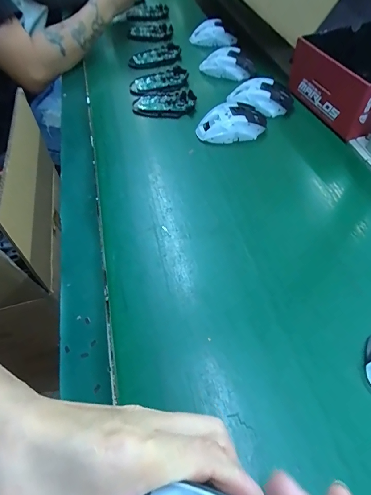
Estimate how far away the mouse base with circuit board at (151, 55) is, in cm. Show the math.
Edges: (129, 66), (181, 49)
Physical span ≈ 11.7 cm
Span in pixels = √((181 - 129)² + (66 - 49)²) = 55 px
Focal length ≈ 320 px
Distance from the camera = focal length · physical span / span in pixels = 320 · 11.7 / 55 = 68.1 cm
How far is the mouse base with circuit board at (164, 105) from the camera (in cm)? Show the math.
Edges: (132, 111), (196, 100)
Physical span ≈ 11.8 cm
Span in pixels = √((196 - 132)² + (111 - 100)²) = 65 px
Distance from the camera = focal length · physical span / span in pixels = 320 · 11.8 / 65 = 58.1 cm
